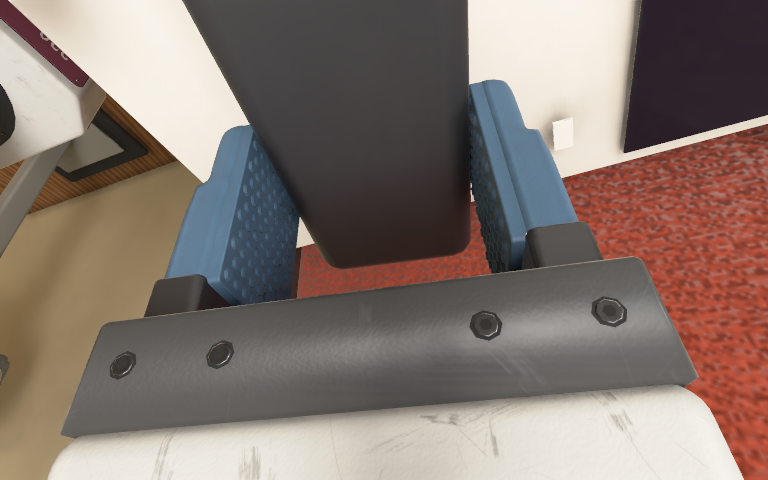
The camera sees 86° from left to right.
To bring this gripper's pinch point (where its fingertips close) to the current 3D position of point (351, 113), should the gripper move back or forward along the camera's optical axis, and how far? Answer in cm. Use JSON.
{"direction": "back", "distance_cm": 2.4}

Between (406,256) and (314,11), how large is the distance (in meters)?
0.093

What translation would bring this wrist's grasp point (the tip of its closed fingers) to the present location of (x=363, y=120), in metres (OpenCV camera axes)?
(-0.002, -0.004, -0.022)

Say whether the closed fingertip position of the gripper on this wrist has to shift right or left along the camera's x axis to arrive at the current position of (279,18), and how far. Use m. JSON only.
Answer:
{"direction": "left", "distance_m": 0.018}

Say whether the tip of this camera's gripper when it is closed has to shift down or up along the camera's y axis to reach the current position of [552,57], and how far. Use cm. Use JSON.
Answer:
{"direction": "up", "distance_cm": 15.2}

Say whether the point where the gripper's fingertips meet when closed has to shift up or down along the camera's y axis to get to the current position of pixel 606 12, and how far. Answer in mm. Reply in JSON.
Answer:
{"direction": "up", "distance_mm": 178}

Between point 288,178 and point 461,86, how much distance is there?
0.182 ft

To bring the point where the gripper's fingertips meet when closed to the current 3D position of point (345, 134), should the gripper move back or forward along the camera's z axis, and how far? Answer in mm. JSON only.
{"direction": "back", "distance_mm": 19}

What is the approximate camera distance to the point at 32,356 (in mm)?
1152

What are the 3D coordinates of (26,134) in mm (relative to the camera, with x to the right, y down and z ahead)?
(-442, -130, 511)

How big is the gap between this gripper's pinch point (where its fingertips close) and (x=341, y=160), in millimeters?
15

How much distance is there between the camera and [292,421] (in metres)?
0.060

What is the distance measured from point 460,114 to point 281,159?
5.1 cm

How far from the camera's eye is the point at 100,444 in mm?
63

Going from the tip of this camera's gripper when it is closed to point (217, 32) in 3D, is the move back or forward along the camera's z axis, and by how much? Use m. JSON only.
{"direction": "back", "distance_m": 0.041}

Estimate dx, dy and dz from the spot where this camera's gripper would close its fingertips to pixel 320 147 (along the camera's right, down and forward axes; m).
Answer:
(-0.014, 0.001, -0.015)

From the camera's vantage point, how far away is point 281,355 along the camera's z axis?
6.6cm

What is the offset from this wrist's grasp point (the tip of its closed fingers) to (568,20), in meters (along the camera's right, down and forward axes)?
(0.171, -0.173, 0.248)

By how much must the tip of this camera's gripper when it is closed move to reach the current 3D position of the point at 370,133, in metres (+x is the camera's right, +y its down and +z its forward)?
(0.000, -0.002, -0.019)

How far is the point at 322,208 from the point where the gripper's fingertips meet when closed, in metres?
0.024
